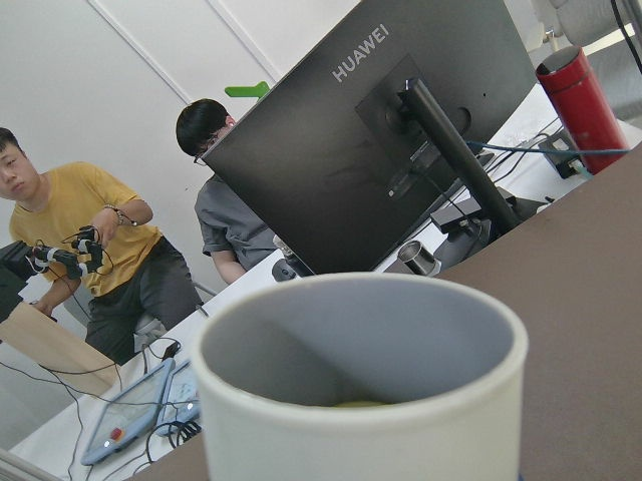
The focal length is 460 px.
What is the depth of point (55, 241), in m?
1.847
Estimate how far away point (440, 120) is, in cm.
64.7
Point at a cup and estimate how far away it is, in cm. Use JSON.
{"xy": [419, 351], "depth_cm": 14.1}
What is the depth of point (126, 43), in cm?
224.1
